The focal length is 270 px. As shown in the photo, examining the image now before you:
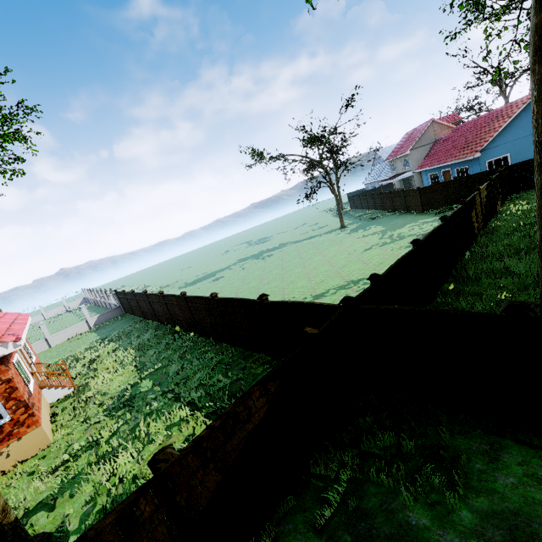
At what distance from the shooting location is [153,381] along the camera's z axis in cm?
1123

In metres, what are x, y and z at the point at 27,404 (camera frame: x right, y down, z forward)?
(-8.06, 4.41, 8.97)

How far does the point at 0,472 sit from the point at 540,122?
650 inches

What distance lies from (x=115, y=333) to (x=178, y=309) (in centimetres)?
884

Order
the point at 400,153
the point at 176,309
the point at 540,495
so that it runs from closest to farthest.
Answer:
the point at 540,495, the point at 176,309, the point at 400,153

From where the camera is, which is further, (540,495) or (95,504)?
(95,504)

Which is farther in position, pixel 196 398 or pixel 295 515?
pixel 196 398

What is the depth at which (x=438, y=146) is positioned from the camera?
3228 cm

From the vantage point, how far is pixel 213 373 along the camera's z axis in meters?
9.98

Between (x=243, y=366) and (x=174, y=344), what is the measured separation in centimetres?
587

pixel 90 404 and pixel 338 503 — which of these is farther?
pixel 90 404

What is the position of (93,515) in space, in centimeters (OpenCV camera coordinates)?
(-400, 550, 611)

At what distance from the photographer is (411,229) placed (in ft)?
70.0

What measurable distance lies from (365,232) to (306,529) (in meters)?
24.8

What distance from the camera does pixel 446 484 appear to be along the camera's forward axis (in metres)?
4.43

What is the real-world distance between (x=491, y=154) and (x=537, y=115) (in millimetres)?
24865

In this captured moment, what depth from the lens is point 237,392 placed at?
28.1ft

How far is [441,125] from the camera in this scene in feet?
129

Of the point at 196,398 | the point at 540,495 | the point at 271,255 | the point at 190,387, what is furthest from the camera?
the point at 271,255

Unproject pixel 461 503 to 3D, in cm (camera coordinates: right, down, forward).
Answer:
(290, 355, 414)

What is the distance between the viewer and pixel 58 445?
8992 millimetres

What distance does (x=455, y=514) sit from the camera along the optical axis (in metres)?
4.04

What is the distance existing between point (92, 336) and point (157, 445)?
18621 millimetres
